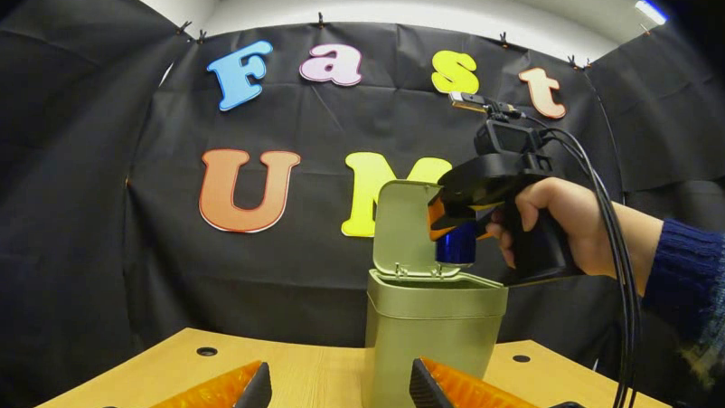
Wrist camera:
How far into the scene is the open bin, counting from the camera? I need it in cm. Answer 'n/a' if you can't see it.
The estimated depth of the open bin from the camera is 31.3 cm.
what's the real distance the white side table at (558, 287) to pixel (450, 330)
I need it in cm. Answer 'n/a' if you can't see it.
n/a
